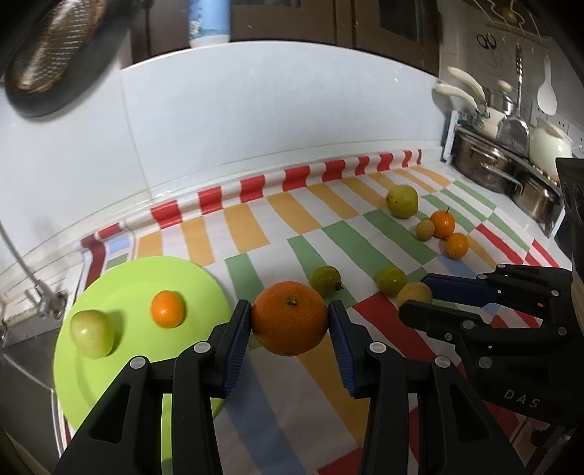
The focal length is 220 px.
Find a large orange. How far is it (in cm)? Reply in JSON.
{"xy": [288, 314], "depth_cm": 10.4}
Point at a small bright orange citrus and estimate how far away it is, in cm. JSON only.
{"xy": [167, 307], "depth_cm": 16.8}
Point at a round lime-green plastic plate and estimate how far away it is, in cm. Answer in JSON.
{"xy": [124, 292], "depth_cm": 20.2}
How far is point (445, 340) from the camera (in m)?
0.10
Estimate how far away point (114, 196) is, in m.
0.25
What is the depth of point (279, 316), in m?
0.10
